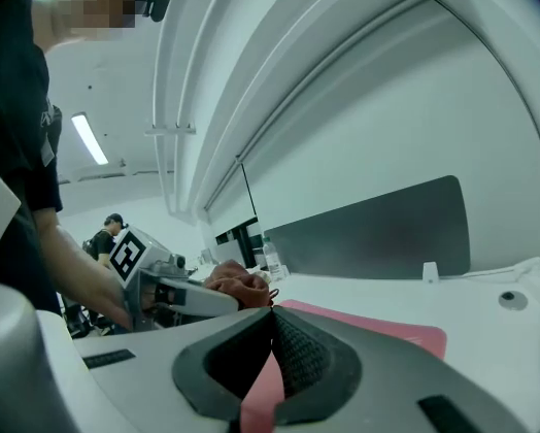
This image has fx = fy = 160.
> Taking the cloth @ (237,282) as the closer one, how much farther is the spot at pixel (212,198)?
221.6 cm
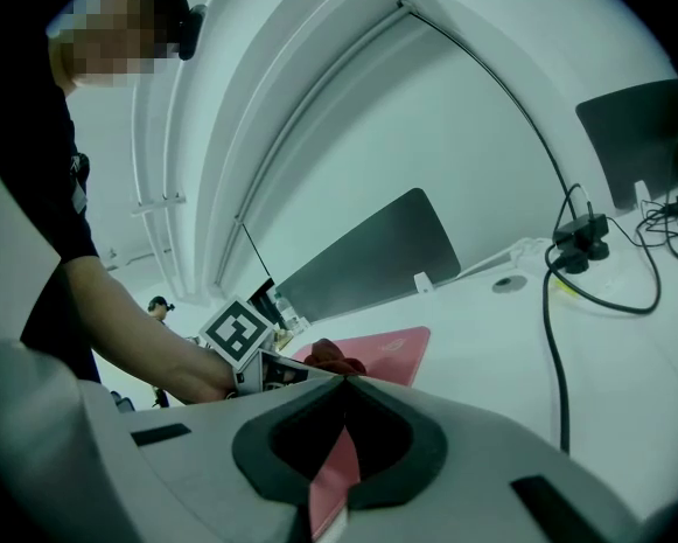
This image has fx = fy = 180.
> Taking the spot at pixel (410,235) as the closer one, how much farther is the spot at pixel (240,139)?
39.8 cm
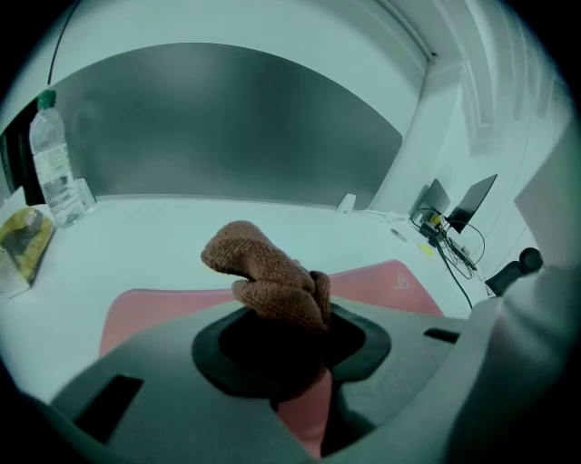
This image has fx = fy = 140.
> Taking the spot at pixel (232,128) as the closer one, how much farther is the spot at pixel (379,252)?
9.0 cm
